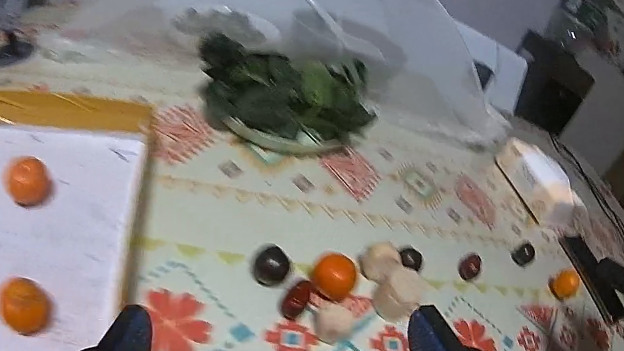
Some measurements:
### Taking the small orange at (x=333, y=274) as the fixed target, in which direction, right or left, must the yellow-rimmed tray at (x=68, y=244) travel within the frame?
right

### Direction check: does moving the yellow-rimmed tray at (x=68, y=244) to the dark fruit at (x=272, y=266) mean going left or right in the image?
right

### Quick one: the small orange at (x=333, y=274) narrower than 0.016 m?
nope

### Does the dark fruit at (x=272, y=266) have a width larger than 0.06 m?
nope

